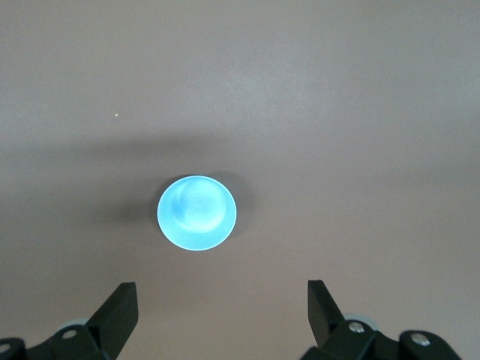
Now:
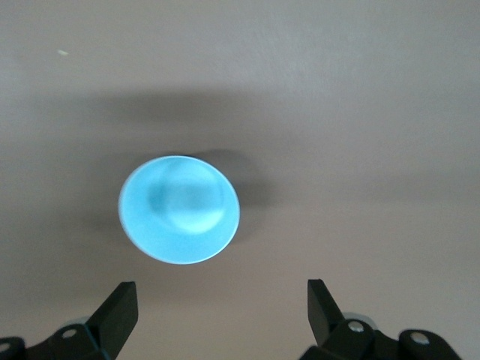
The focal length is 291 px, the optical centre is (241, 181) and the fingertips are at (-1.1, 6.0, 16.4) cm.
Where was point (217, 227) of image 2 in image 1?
[219, 225]
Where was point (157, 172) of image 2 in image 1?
[179, 189]
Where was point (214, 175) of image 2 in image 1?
[218, 188]
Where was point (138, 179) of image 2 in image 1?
[167, 194]
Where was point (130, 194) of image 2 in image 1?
[161, 204]
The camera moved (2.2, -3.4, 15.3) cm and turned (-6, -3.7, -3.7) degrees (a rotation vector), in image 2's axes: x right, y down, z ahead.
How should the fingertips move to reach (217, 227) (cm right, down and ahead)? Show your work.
Match in image 1: (219, 225)
Lens distortion: small
Without the rotation = (219, 225) rotated by (6, 3.7, 3.7) degrees = (236, 193)
Disparity in y = 193 - 227 = -34 px
Pixels from centre = 193 - 181 = 12 px
Depth = (focal length * move down - pixels from centre * move ahead) / disparity = (291 * (-3.4) - 12 * 15.3) / (-34) = (-989.4 - 183.6) / (-34) = -1173 / (-34) = 34.5 cm
Right of the camera = (x - centre x) * depth / focal length = (217 - 241) * 34.5 / 291 = -2.8 cm
Down from the camera = (y - centre y) * depth / focal length = (227 - 181) * 34.5 / 291 = 5.5 cm
Offset = (right, down, depth) - fingertips = (-2.8, 5.5, 34.5) - (-1.1, 6.0, 16.4) = (-1.7, -0.5, 18.1) cm
Between the fingers? no
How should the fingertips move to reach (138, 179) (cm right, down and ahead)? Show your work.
Match in image 1: (167, 194)
Lens distortion: small
Without the rotation = (167, 194) rotated by (6, 3.7, 3.7) degrees = (187, 159)
Disparity in x = 187 - 138 = 49 px
Pixels from centre = 187 - 241 = -54 px
Depth = (focal length * move right - pixels from centre * move ahead) / disparity = (291 * 2.2 - (-54) * 15.3) / 49 = (640.2 - (-826.2)) / 49 = 1466.4 / 49 = 29.9 cm
Right of the camera = (x - centre x) * depth / focal length = (138 - 241) * 29.9 / 291 = -10.6 cm
Down from the camera = (y - centre y) * depth / focal length = (179 - 181) * 29.9 / 291 = -0.2 cm
Offset = (right, down, depth) - fingertips = (-10.6, -0.2, 29.9) - (-1.1, 6.0, 16.4) = (-9.5, -6.2, 13.5) cm
Between the fingers? no
